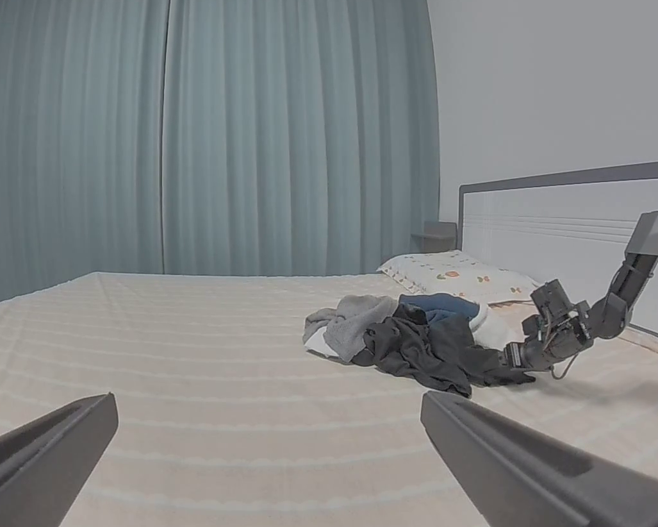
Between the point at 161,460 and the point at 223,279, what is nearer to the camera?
the point at 161,460

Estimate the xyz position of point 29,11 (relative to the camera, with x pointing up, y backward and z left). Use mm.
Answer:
(1841, -1376, 2109)

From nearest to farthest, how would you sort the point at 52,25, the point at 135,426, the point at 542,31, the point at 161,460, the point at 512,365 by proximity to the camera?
the point at 161,460 → the point at 135,426 → the point at 512,365 → the point at 542,31 → the point at 52,25

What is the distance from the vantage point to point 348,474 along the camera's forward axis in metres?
0.389

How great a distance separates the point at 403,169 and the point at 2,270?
2846 mm

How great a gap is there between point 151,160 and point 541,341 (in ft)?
6.549

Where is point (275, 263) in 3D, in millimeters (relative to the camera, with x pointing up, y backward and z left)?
(1, -1936, 310)

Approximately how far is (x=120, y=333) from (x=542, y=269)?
139.0 cm

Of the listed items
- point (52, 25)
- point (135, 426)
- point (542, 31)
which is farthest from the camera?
point (52, 25)

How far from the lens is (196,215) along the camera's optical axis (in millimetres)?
1823

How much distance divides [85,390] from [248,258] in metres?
1.455

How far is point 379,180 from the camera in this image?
77.72 inches

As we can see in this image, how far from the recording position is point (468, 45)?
1507 millimetres

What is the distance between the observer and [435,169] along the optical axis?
203.2 centimetres

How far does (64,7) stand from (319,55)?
6.139ft

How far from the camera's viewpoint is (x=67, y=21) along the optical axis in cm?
146.6

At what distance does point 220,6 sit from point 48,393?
7.276 ft

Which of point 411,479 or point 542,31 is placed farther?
point 542,31

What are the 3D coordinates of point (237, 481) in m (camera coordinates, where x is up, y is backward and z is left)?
(-0.267, -0.355, 0.101)

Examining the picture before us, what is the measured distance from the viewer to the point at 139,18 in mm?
1566

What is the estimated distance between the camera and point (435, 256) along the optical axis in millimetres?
1617

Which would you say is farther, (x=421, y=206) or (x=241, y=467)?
(x=421, y=206)

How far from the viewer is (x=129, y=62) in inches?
63.24
